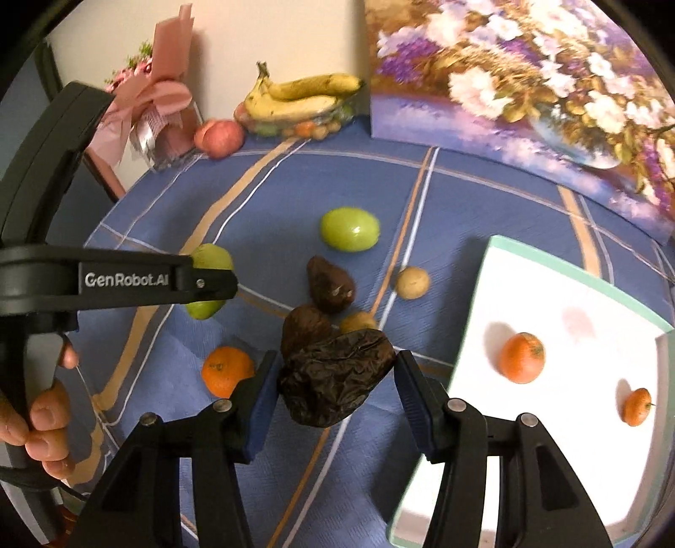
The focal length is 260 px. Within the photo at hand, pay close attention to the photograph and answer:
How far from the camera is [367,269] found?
21.5 cm

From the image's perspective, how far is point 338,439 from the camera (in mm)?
150

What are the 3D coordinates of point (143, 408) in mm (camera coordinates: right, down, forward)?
(-179, 111, 172)

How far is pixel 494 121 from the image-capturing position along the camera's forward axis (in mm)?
241

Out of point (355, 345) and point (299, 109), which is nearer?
point (355, 345)

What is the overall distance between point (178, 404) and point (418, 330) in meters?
0.20

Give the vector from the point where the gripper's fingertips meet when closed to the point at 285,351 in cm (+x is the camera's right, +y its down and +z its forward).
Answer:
(-3.5, 0.5, 3.8)

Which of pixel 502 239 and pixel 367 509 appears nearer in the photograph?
pixel 367 509

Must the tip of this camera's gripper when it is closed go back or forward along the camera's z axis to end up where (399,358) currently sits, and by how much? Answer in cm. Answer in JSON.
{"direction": "back", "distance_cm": 2.1}

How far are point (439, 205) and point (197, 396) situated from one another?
0.29 m

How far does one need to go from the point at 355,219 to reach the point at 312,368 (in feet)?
0.46

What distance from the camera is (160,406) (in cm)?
17.3

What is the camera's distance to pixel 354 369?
10.3 cm

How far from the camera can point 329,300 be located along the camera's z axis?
0.597 feet

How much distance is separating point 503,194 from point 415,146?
0.469ft

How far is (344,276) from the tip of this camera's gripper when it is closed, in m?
0.07

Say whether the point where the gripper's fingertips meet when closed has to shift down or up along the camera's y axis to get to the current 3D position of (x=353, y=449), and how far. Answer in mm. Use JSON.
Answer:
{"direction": "down", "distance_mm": 67}

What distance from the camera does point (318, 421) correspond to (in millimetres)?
98

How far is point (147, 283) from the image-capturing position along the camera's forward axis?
0.07 meters

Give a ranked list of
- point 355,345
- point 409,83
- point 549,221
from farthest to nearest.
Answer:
point 409,83 > point 549,221 > point 355,345

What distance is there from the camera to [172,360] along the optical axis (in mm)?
196

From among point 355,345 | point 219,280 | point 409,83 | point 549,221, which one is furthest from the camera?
point 409,83

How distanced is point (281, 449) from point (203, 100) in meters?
0.71

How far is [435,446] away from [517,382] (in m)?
0.12

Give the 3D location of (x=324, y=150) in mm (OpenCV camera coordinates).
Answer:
(-17, -199, 334)

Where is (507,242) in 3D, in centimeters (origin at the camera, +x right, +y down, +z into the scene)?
(13.9, -3.8, 17.5)

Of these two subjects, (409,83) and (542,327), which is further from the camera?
(409,83)
